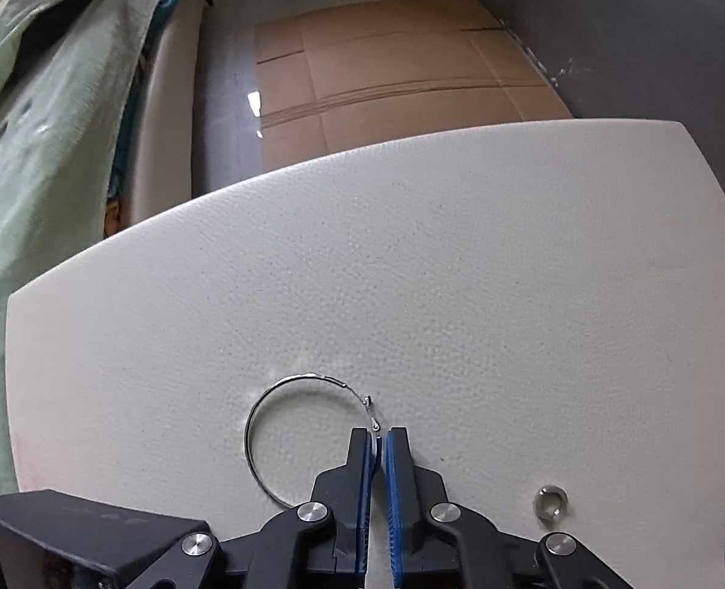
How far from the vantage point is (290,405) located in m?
0.127

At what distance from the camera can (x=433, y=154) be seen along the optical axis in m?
0.154

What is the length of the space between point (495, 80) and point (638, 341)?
83.3cm

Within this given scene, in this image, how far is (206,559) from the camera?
0.182 ft

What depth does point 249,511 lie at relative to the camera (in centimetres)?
11.6

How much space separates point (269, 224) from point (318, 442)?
0.088 m

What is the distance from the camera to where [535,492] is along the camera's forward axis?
0.110m

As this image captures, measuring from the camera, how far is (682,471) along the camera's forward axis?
0.102 metres

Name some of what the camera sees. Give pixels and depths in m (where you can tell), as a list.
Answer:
- white table [435,259]: 0.139 m
- ring [551,503]

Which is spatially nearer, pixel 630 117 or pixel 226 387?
pixel 226 387

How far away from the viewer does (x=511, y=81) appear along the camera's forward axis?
2.405 ft

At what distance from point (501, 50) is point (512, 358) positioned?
980 mm

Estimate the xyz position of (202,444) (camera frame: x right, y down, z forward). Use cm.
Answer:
(-6.2, 5.5, 12.5)

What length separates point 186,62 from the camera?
638 millimetres

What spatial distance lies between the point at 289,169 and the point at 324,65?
2.684ft

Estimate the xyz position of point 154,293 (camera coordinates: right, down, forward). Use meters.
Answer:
(-0.091, -0.003, 0.145)

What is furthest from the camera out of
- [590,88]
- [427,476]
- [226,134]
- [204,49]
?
[204,49]

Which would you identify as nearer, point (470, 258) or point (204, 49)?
point (470, 258)
